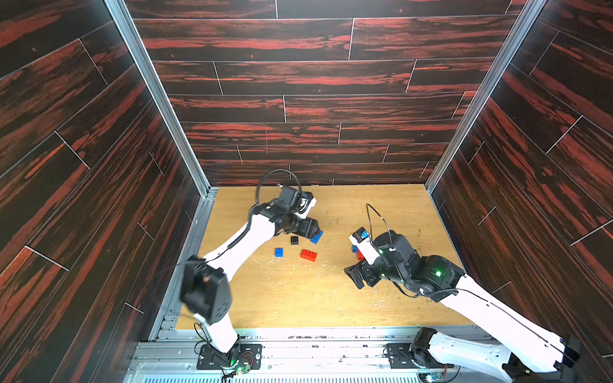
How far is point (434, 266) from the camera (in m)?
0.477
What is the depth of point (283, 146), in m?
1.049
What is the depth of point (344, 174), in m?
1.189
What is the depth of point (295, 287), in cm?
90.7
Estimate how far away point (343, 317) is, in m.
0.837
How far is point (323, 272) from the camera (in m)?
0.935
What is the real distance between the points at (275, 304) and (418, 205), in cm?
84.1
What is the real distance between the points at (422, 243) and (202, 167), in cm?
109.0
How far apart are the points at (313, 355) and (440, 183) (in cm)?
98.3
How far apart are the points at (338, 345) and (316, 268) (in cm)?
28.4
